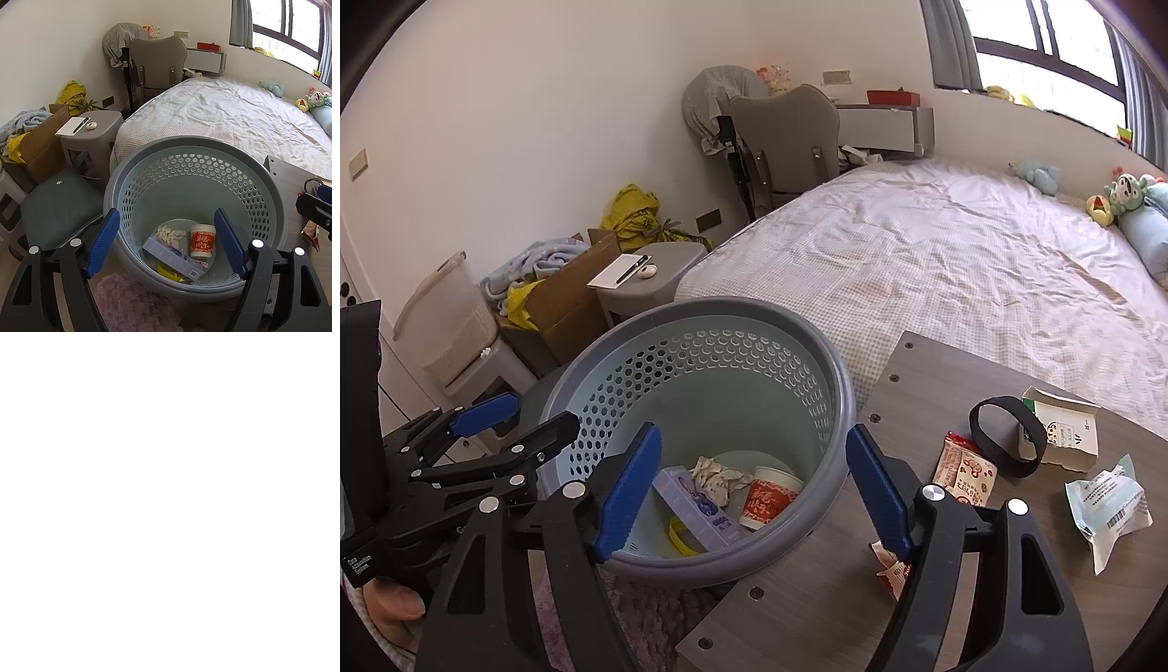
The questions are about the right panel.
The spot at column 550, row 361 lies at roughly 107.2 centimetres from the camera.
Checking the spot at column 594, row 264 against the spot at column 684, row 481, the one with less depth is the spot at column 684, row 481.
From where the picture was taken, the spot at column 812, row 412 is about 29.8 centimetres away.
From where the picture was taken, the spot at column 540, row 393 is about 73.4 centimetres away.
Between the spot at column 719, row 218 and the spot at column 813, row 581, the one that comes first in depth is the spot at column 813, row 581.
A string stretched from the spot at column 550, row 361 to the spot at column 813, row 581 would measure 125.3 centimetres.
